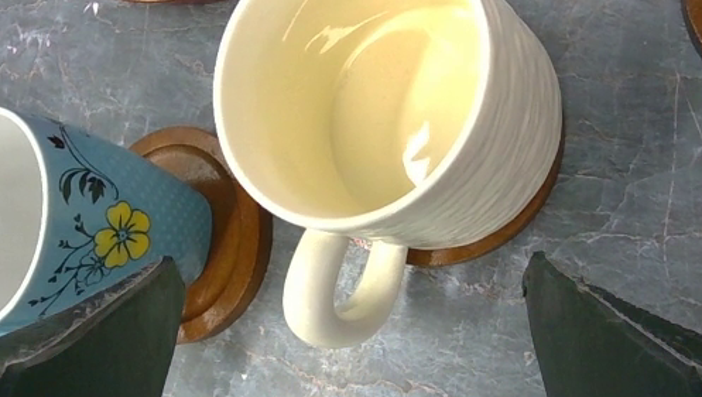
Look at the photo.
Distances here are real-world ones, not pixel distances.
[INFO] straight-line distance the point at (x=596, y=324) to the point at (x=653, y=216): 13.7 centimetres
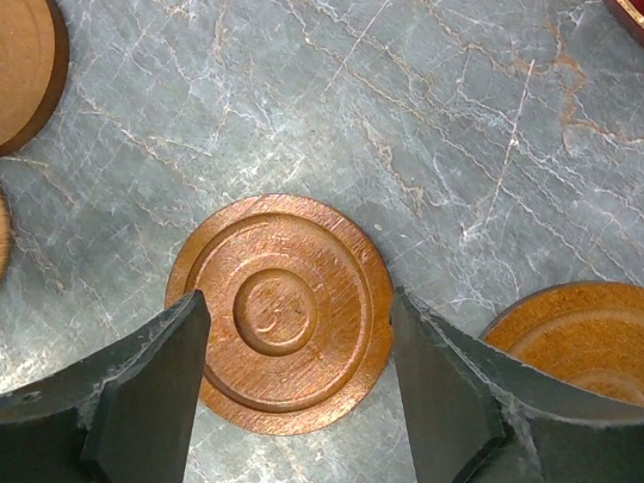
[INFO] straight-line distance the point at (x=571, y=167) to the point at (x=576, y=75): 3.9 centimetres
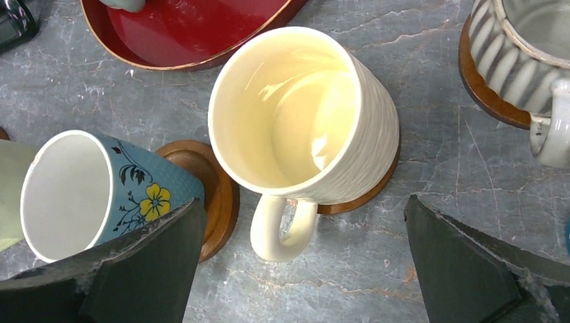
[INFO] straight-line distance the point at (x=188, y=248) to the point at (x=150, y=225): 2.1 centimetres
